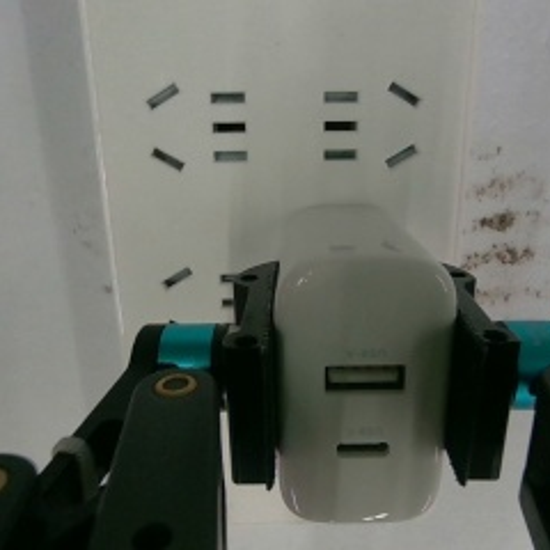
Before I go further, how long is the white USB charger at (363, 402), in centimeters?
Approx. 6.8 cm
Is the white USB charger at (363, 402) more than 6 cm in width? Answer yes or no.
No
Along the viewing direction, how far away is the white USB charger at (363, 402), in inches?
Approx. 3.3 in
